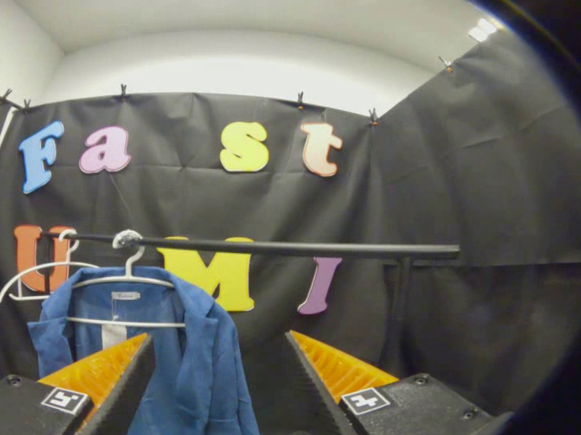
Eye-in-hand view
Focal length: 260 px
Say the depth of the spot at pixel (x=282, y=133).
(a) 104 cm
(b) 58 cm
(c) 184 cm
a
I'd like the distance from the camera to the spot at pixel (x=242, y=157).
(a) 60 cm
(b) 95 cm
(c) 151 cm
b
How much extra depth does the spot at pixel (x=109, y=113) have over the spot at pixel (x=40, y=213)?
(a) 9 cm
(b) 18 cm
b
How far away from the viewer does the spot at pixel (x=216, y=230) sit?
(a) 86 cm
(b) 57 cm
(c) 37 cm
a
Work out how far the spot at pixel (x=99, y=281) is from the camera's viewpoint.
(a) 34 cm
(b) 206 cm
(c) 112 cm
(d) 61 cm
a
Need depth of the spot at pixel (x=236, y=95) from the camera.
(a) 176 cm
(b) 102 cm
b
